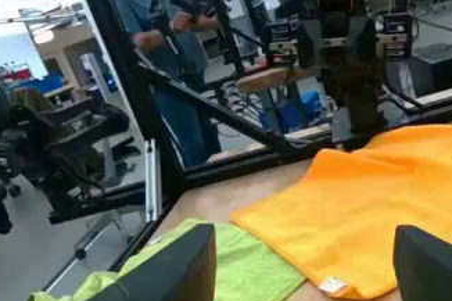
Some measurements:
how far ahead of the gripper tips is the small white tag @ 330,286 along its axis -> around 0.255 m
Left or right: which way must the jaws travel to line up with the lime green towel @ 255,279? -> left
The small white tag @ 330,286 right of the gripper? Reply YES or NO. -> YES
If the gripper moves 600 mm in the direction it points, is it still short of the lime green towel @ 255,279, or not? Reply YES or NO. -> NO
